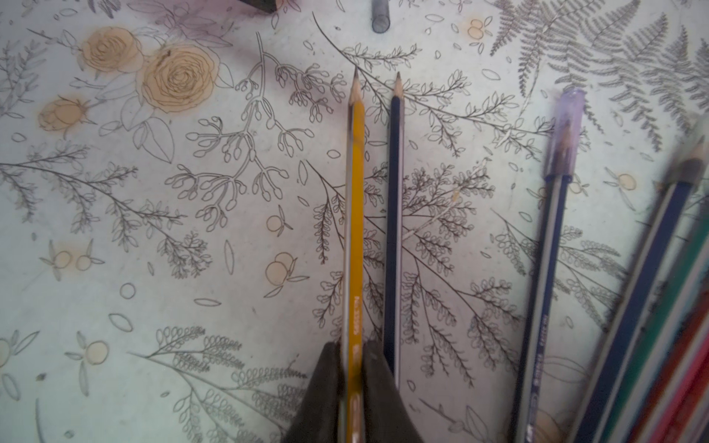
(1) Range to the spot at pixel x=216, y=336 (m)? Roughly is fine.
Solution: 0.10 m
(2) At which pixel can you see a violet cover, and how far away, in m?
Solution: x=566, y=130, 0.12 m
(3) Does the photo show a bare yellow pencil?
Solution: Yes
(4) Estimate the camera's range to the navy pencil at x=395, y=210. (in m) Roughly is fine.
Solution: 0.11 m
